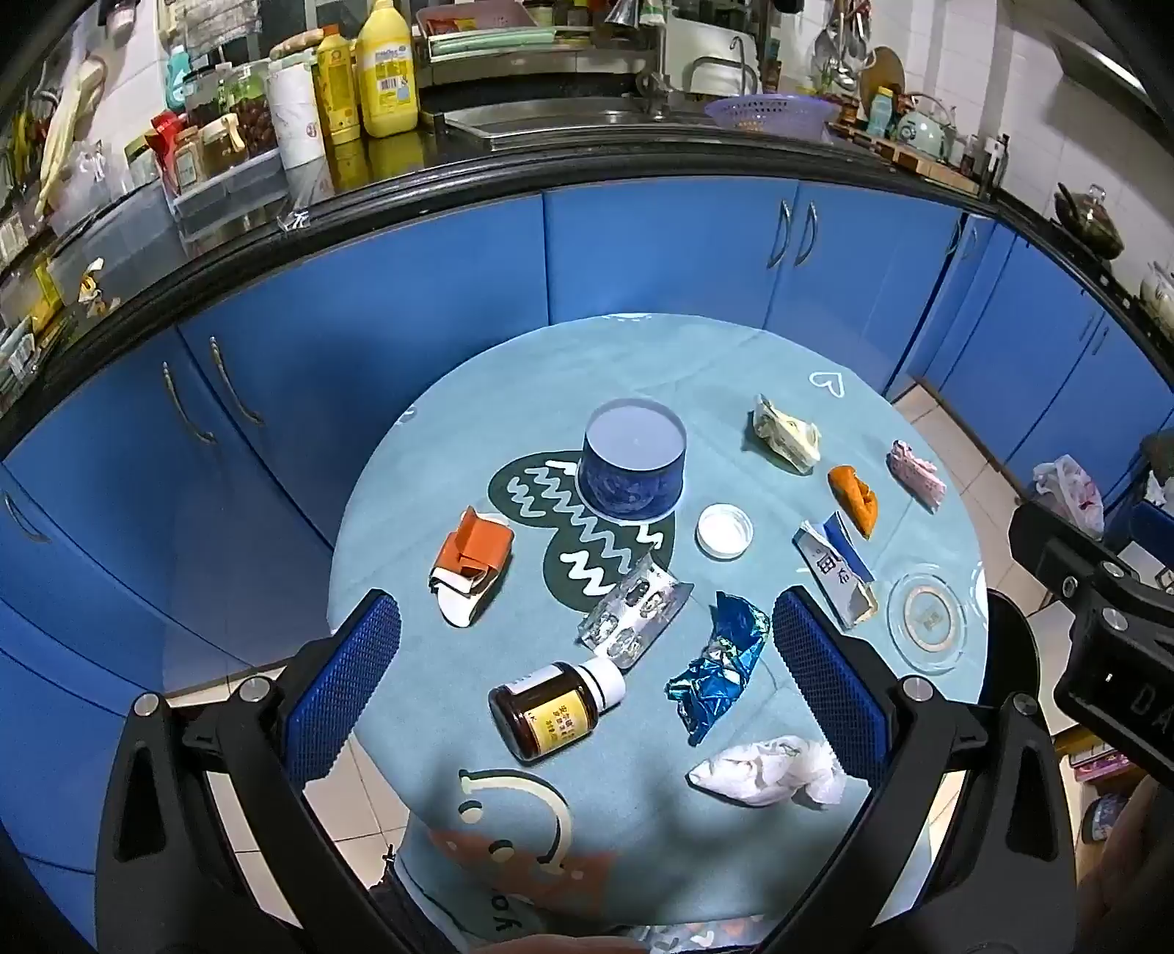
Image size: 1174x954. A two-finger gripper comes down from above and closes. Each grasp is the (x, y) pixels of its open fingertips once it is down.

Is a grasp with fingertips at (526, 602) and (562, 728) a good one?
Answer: No

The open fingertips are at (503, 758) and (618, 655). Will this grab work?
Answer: Yes

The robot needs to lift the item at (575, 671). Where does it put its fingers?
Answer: [[535, 659], [590, 754]]

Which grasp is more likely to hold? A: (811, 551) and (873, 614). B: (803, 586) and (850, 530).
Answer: B

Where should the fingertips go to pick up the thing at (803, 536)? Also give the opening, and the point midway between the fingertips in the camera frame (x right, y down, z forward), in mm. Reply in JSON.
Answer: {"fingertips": [[797, 578], [866, 558]], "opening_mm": 66, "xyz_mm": [181, 70, 291]}

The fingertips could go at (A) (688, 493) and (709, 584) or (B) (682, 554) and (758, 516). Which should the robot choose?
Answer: B

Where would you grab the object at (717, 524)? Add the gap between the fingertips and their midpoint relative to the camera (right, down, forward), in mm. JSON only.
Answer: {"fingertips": [[685, 517], [759, 553]], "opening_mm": 62, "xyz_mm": [100, 45, 317]}

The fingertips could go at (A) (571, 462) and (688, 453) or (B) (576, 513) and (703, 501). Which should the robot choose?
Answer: A

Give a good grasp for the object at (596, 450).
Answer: [[572, 456], [693, 470]]

